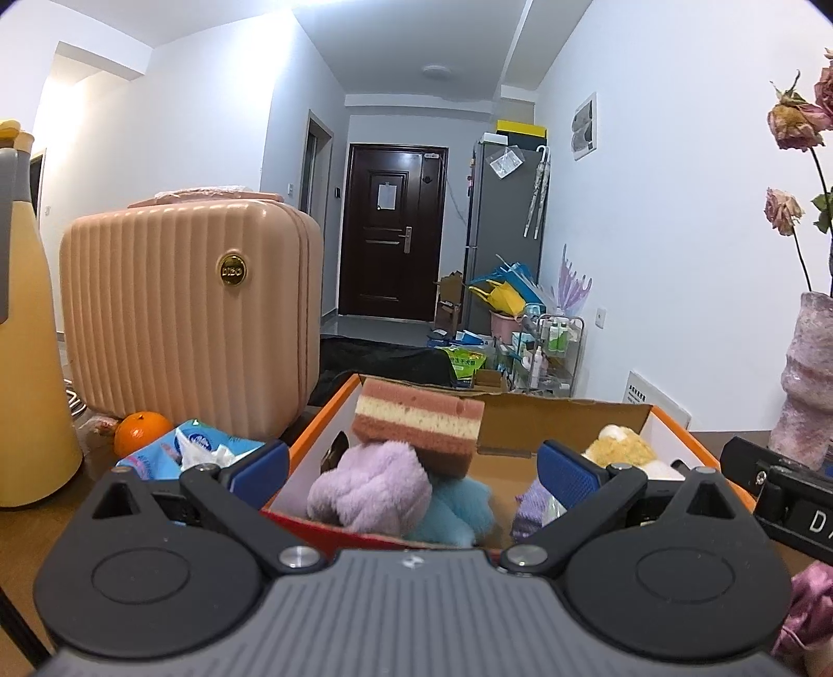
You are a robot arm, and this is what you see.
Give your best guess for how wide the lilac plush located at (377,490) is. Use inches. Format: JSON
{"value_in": 2.3}
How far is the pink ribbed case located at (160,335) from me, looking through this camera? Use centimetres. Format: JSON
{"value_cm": 30.6}
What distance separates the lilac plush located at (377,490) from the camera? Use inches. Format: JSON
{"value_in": 7.1}
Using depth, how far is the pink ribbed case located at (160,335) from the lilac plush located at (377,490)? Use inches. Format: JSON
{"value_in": 10.4}
